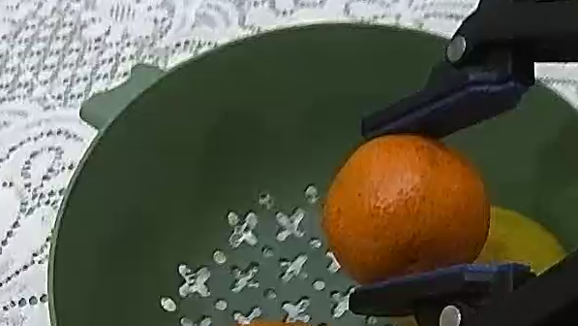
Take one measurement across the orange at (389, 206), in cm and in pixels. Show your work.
Real span ≈ 4.5 cm
Edges: (322, 220), (485, 187)
Span in the image = √((485 − 322)² + (220 − 187)²) = 166 px
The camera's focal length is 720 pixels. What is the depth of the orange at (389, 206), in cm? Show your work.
Depth = focal length × real span / span in the image = 720 × 4.5 / 166 = 19.5 cm
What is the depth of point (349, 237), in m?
0.191
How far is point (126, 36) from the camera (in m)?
0.383
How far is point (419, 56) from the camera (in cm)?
27.1
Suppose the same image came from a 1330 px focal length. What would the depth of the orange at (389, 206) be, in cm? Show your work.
Depth = focal length × real span / span in the image = 1330 × 4.5 / 166 = 36.1 cm
